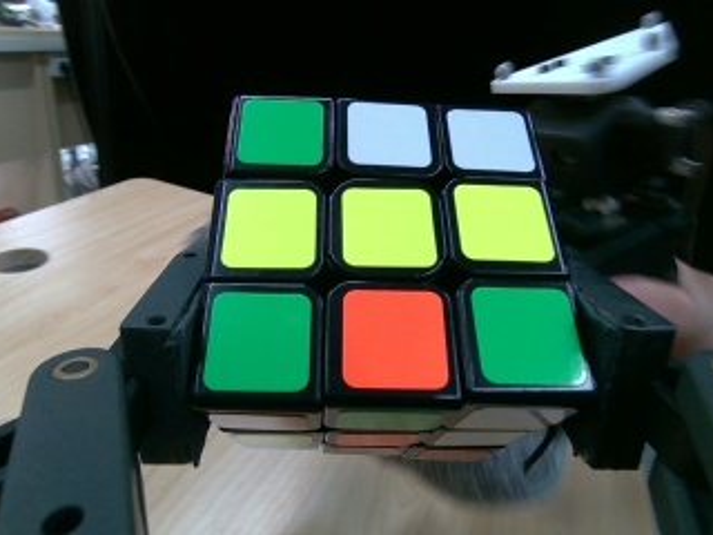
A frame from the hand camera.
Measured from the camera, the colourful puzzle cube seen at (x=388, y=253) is 9 cm away.
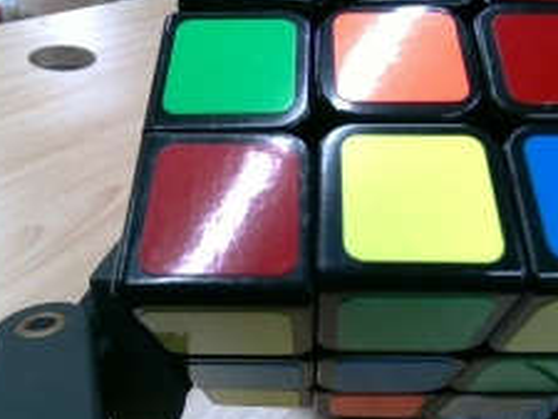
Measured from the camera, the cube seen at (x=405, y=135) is 7 cm away.
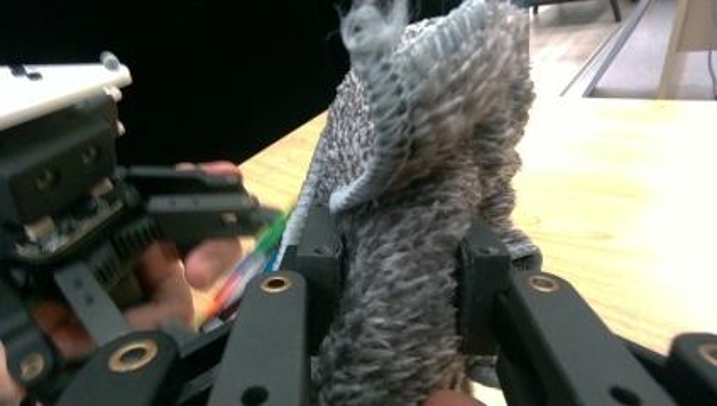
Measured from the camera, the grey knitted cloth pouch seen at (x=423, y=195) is 8 cm away.
